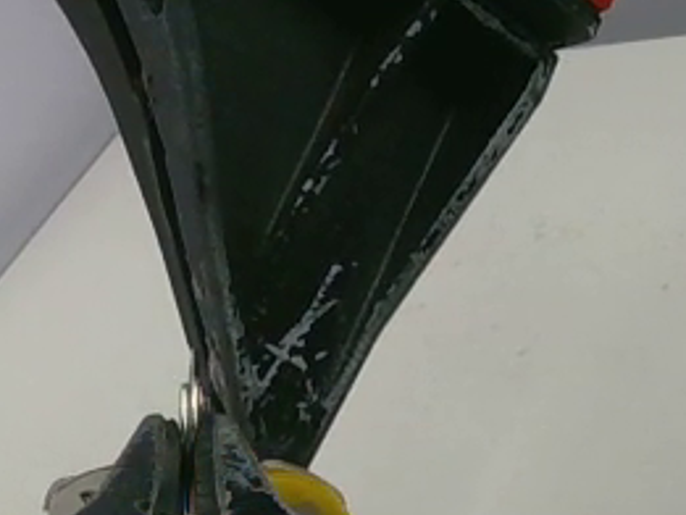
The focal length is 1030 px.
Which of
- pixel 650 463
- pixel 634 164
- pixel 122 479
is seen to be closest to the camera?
pixel 122 479

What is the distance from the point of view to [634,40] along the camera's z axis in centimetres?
70.9

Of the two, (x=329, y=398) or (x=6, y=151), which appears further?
(x=6, y=151)

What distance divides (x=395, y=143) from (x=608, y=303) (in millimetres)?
389

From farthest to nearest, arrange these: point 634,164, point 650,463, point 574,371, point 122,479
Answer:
point 634,164 > point 574,371 > point 650,463 > point 122,479

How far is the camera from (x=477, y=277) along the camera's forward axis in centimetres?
59.4

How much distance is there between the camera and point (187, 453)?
0.126m

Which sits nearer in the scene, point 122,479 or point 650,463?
point 122,479

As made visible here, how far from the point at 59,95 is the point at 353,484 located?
53.6cm

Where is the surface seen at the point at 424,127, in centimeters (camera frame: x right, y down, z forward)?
(1.3, -2.1, 17.7)

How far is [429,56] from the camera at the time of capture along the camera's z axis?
0.172 metres

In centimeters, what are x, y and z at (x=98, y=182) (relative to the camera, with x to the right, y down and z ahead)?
(-21.1, -6.5, 87.3)

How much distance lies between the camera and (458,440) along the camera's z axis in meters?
0.509

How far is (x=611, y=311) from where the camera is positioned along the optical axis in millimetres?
537

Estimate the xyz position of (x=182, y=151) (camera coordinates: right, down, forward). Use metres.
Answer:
(-0.024, -0.016, 0.156)

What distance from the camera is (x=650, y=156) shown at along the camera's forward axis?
61.6 cm

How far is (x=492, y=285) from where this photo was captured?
1.922ft

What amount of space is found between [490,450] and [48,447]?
28.7 centimetres

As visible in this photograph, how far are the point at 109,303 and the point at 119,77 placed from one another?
58.2 centimetres

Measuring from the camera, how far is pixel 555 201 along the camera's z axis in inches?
24.33

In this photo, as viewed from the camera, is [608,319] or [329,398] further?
[608,319]

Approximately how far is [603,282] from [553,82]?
7.93 inches
